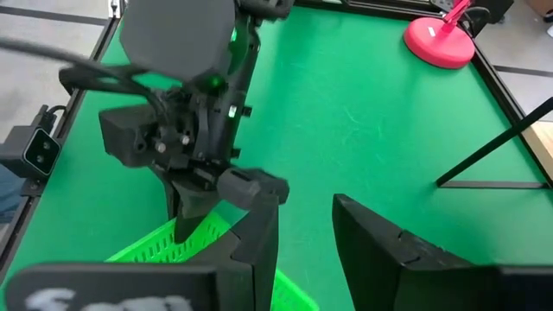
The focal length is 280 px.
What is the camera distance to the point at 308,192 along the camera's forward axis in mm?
362

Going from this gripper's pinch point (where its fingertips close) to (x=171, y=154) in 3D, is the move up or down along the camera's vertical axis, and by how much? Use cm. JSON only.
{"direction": "up", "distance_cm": 2.2}

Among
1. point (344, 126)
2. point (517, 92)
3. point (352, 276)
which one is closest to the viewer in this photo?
point (352, 276)

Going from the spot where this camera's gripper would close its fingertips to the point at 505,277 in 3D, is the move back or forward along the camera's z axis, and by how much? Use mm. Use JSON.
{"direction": "back", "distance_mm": 74}

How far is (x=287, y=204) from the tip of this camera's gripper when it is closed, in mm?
242

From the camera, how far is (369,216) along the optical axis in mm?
84

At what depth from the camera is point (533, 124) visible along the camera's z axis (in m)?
0.280

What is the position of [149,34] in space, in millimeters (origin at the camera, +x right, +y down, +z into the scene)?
(-70, -67, 152)

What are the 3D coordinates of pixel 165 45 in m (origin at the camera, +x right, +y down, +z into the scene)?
(-0.062, -0.062, 0.154)

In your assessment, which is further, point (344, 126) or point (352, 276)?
point (344, 126)

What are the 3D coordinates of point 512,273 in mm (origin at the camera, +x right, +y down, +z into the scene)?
(30, 15, 35)

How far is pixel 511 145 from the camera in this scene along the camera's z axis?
467mm

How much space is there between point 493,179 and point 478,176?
2.6 centimetres

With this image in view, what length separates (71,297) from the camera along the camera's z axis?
3.7 centimetres

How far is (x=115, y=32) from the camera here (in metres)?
0.480

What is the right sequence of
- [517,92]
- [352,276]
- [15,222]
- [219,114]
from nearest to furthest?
1. [352,276]
2. [219,114]
3. [15,222]
4. [517,92]

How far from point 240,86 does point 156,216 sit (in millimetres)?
189

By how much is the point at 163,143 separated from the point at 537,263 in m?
0.461

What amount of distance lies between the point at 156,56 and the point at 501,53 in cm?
282.6

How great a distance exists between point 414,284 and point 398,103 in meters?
0.480

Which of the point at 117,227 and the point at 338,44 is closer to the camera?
the point at 117,227

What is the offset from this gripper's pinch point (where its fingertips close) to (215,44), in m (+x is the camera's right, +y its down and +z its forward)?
(-0.046, -0.082, 0.048)

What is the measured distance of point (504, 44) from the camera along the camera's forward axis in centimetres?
227.1

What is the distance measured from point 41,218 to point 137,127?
208 millimetres

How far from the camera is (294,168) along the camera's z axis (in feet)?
1.244

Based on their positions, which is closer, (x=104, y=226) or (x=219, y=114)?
(x=219, y=114)

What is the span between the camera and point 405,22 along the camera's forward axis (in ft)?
2.066
